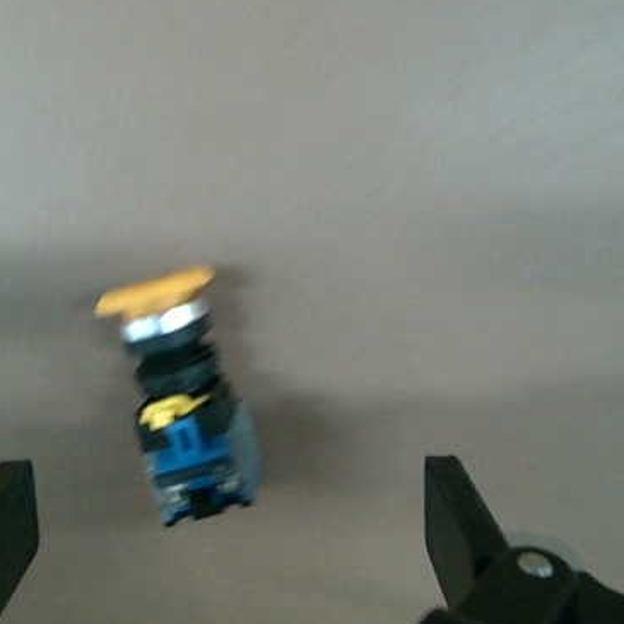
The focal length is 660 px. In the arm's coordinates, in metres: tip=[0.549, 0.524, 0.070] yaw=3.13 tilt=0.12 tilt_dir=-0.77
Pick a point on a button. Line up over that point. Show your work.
Button: at (178, 399)
Spot straight below the gripper: (259, 385)
Gap right in the picture ≈ -0.023 m
Gap up in the picture ≈ 0.003 m
Picture right, in the arm's axes = (cos(yaw), sin(yaw)) = (cos(3.13), sin(3.13)) = (-1.000, 0.012)
Picture up, in the arm's axes = (-sin(yaw), cos(yaw)) = (-0.012, -1.000)
Move = gap right × picture right + gap up × picture up = -0.023 × (-1.000, 0.012) + 0.003 × (-0.012, -1.000) = (0.023, -0.003) m
Goal = tip + move = (0.549, 0.524) + (0.023, -0.003) = (0.572, 0.521) m
Distance to move = √(0.023² + (-0.003)²) = 0.023 m
Lined up before moving (within 0.02 m)? 0.023 ≥ 0.02, so no
